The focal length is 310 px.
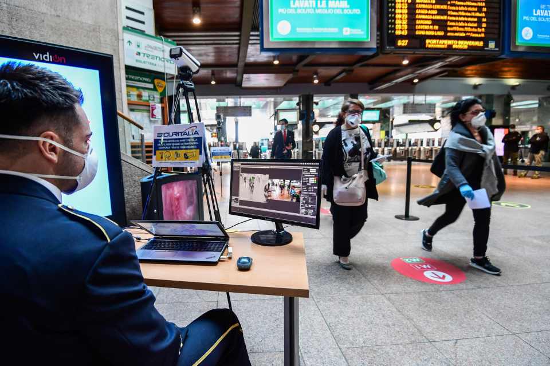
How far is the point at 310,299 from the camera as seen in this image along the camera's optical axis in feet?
7.80

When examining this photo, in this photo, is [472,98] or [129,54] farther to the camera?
[129,54]

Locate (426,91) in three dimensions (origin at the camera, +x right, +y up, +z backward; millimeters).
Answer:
(5529, 3345, -11289)

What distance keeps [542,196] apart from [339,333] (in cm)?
717

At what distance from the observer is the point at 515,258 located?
3.16 m

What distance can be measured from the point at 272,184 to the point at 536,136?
12097 mm

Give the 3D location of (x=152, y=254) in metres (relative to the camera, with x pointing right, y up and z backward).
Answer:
(-0.59, -0.34, -1.49)

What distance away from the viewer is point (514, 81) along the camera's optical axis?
11.2m

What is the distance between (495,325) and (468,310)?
19cm

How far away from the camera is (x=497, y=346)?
1806mm

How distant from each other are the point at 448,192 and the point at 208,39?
5.35 metres

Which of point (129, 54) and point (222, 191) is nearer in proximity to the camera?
point (129, 54)

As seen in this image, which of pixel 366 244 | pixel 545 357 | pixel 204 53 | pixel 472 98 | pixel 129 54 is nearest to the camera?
pixel 545 357

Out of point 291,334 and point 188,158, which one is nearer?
point 291,334

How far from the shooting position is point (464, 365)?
65.2 inches

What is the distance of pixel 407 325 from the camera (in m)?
2.03

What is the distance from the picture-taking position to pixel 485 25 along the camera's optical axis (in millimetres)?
3740

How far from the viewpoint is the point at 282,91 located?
11195mm

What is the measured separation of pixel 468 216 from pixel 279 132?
188 inches

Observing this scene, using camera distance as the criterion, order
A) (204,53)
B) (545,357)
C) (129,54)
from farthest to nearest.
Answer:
(204,53), (129,54), (545,357)

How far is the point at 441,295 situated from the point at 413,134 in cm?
2244

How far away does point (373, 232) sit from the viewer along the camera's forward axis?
13.6ft

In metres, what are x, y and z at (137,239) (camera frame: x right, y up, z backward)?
(-0.78, -0.32, -1.75)
